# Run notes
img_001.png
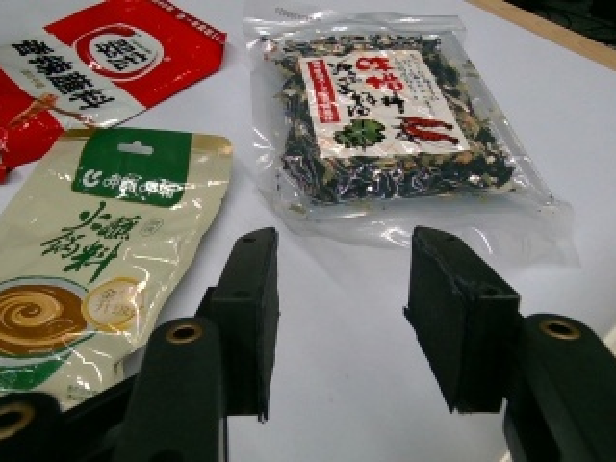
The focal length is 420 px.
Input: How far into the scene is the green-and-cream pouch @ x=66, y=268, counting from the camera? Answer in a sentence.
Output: The depth is 216mm.
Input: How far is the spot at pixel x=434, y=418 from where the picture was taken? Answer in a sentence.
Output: The depth is 188mm.
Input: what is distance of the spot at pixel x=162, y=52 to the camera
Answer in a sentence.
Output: It's roughly 353mm from the lens.
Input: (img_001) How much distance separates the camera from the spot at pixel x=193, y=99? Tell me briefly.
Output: Around 322mm.
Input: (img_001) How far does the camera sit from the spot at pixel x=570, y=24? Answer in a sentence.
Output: It's roughly 1701mm from the lens.
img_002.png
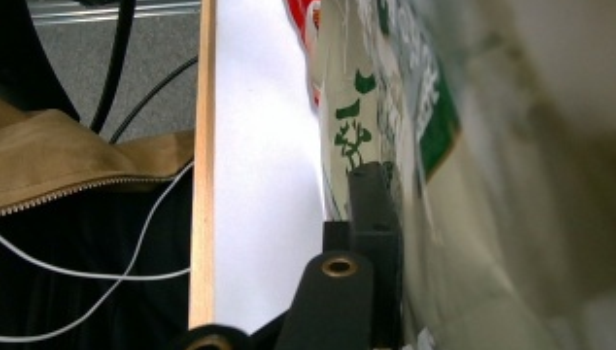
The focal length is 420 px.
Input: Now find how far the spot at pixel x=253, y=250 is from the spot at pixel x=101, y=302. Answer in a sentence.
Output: I get 129mm.
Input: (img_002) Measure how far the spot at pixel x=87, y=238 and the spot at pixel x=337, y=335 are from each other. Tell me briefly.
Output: About 294mm apart.
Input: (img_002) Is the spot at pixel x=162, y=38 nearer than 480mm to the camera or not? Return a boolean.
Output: false
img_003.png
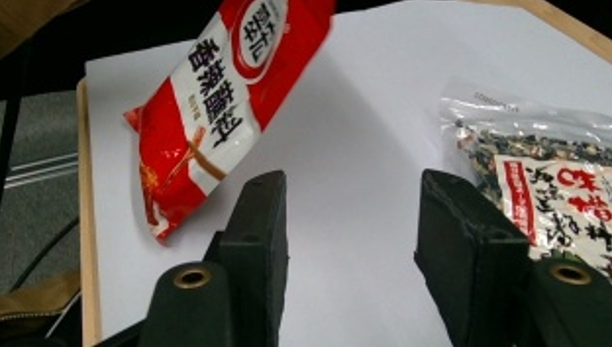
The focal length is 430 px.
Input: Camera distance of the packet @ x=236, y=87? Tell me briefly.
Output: Somewhere near 277mm.
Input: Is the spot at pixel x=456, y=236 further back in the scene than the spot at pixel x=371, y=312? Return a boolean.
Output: false
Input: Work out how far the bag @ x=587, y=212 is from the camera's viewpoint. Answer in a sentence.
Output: I'd estimate 279mm.
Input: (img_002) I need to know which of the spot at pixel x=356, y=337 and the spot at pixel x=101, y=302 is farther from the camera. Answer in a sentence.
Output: The spot at pixel x=101, y=302 is deeper.
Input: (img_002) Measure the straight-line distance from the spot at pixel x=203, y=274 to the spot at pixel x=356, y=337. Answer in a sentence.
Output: My estimate is 171mm.
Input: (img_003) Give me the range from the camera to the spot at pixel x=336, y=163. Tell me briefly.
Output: Depth: 338mm.
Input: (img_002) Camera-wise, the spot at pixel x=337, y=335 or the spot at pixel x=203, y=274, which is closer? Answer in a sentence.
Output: The spot at pixel x=337, y=335 sits closer.
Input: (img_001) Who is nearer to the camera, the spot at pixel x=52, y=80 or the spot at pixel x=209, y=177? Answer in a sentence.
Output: The spot at pixel x=209, y=177 is closer.
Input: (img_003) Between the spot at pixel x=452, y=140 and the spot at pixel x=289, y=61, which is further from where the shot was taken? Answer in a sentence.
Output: The spot at pixel x=452, y=140, it's more distant.
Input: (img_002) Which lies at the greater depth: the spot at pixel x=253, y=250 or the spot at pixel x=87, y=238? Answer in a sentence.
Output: That's the spot at pixel x=87, y=238.
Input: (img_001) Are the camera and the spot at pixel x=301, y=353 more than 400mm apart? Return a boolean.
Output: false
